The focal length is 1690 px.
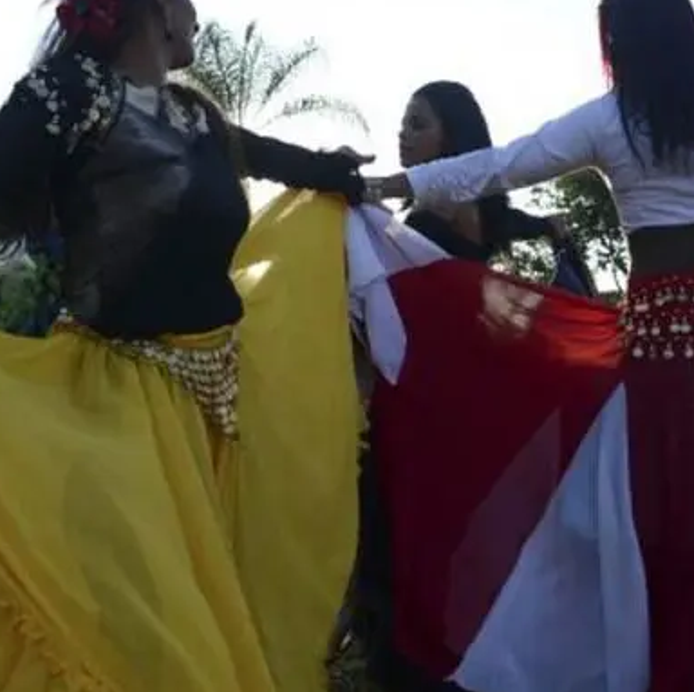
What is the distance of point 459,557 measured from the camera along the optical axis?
4.50 metres

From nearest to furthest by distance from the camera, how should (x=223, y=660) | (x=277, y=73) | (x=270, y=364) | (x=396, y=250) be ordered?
(x=223, y=660), (x=270, y=364), (x=396, y=250), (x=277, y=73)

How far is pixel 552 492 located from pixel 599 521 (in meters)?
0.16

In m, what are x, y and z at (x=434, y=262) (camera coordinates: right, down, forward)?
(0.24, -0.23, 4.65)

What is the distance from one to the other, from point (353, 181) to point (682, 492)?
1146 mm

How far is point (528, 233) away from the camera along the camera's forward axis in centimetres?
546

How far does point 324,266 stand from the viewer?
4320 millimetres

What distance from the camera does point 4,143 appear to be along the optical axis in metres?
3.22

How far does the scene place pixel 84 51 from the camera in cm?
344

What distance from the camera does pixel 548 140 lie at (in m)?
4.24

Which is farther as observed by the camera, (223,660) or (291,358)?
(291,358)

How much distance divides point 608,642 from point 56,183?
1.90 meters

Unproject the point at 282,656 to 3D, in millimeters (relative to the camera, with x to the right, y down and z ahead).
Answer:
(-133, 642, 3519)

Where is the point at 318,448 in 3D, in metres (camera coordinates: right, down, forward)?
(-0.06, 0.23, 3.86)

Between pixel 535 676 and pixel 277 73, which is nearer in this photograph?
pixel 535 676

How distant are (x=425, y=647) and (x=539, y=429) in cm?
65

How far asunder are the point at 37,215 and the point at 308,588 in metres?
0.99

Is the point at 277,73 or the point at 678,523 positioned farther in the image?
the point at 277,73

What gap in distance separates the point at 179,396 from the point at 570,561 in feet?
4.80

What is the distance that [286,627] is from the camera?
3.57 meters

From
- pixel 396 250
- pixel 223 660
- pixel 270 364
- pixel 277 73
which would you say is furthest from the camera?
pixel 277 73

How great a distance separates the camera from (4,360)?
10.7 ft

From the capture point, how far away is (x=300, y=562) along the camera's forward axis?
3.67 metres
